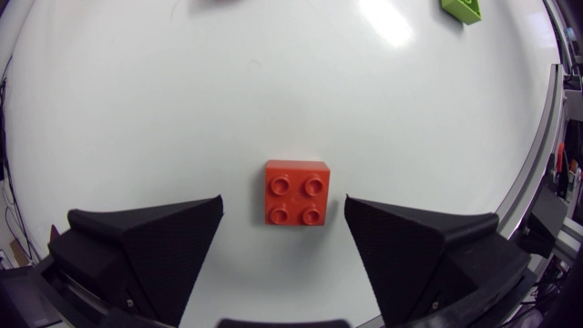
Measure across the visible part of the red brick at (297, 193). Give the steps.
Physical size ≈ 3.1 cm
Edge pixels: (265, 192), (327, 194)
Size in the image = √((327 − 265)² + (194 − 192)²) = 62 px
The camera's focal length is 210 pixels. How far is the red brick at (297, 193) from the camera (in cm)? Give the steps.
Depth = focal length × physical size ÷ size in the image = 210 × 3.1 ÷ 62 = 10.5 cm
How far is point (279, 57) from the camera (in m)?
0.109
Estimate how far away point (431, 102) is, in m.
0.110
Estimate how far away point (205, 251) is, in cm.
8.4
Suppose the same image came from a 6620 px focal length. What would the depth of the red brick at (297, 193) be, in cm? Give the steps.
Depth = focal length × physical size ÷ size in the image = 6620 × 3.1 ÷ 62 = 331.0 cm
